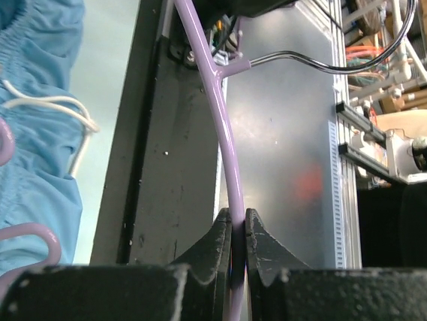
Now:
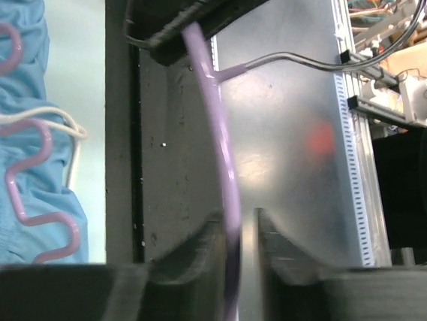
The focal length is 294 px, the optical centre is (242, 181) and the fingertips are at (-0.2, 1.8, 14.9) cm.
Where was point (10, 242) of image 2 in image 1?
[8, 212]
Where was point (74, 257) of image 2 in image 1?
[63, 240]
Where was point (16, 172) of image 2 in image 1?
[26, 150]
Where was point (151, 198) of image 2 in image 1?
[145, 200]
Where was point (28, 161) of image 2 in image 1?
[39, 141]
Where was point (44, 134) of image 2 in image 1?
[59, 120]
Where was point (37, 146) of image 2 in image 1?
[50, 131]
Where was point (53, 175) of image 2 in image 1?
[60, 159]
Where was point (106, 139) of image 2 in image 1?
[114, 138]
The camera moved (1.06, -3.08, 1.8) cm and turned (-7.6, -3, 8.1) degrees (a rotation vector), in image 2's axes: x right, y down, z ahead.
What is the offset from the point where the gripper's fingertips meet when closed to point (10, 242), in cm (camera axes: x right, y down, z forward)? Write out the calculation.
Same point in image 1: (8, 212)
Lens distortion: small
Corrected for the turn = (8, 212) rotated by (7.6, 3, -8.1) degrees = (38, 203)
Disparity in y = 203 - 242 = -39 px
Pixels from centre = 203 - 181 = 22 px
Depth = (focal length · move down - pixels from centre · move ahead) / disparity = (294 · (-3.08) - 22 · 1.8) / (-39) = (-905.52 - 39.6) / (-39) = -945.12 / (-39) = 24.2 cm
Right of the camera ≈ -19.3 cm
Down from the camera ≈ 5.1 cm
Offset = (right, down, depth) - fingertips = (-19.3, 5.1, 24.2) - (-0.2, 1.8, 14.9) = (-19.1, 3.3, 9.3) cm
Is that point where the fingertips would close? no
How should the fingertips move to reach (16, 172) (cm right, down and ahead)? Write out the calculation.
Same point in image 1: (26, 150)
Lens distortion: small
Corrected for the turn = (26, 150) rotated by (7.6, 3, -8.1) degrees = (41, 141)
Disparity in y = 141 - 172 = -31 px
Pixels from centre = 141 - 181 = -40 px
Depth = (focal length · move down - pixels from centre · move ahead) / disparity = (294 · (-3.08) - (-40) · 1.8) / (-31) = (-905.52 - (-72)) / (-31) = -833.52 / (-31) = 26.9 cm
Right of the camera ≈ -20.9 cm
Down from the camera ≈ -0.8 cm
Offset = (right, down, depth) - fingertips = (-20.9, -0.8, 26.9) - (-0.2, 1.8, 14.9) = (-20.7, -2.6, 12.0) cm
Is that point where the fingertips would close? no
